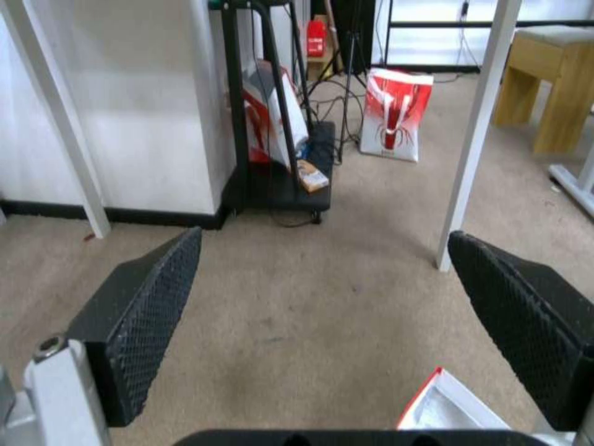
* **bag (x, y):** (442, 405)
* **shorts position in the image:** Not in view.
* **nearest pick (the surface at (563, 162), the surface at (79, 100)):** surface at (79, 100)
